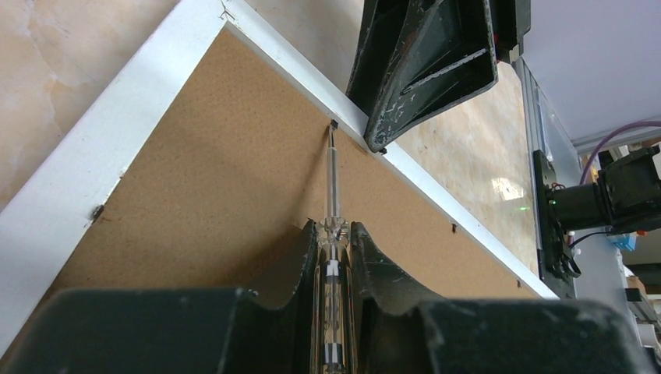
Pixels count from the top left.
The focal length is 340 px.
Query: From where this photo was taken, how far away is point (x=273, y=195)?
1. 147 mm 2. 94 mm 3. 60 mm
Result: 1
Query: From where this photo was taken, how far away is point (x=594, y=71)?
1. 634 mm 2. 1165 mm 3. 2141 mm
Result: 1
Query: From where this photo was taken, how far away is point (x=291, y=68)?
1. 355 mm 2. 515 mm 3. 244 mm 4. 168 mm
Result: 4
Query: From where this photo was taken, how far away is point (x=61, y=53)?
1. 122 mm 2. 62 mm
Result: 1
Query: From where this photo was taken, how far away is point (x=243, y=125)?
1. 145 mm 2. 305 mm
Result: 1
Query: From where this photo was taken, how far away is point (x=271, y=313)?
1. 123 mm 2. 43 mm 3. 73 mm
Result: 2
